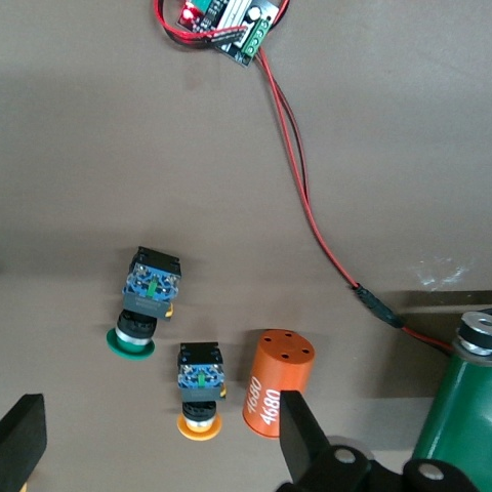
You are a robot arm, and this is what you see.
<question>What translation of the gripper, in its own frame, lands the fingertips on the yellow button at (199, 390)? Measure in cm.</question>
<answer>1.8 centimeters right, 6.4 centimeters down and 15.1 centimeters forward.</answer>
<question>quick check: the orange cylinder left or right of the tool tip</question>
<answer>Right.</answer>
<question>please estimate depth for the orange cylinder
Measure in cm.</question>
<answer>30.3 centimeters.</answer>
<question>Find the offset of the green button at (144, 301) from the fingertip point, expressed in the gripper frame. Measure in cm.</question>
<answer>2.2 centimeters left, 1.6 centimeters up and 11.8 centimeters forward.</answer>
